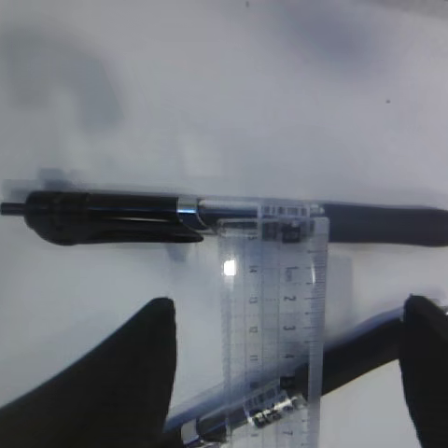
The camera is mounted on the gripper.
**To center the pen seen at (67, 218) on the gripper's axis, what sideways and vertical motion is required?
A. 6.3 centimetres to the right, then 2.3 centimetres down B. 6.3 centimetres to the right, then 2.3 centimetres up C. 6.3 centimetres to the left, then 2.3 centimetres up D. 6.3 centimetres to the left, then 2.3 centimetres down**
C

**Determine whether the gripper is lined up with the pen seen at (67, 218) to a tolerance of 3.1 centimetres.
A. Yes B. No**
B

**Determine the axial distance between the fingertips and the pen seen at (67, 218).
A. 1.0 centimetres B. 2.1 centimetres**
B

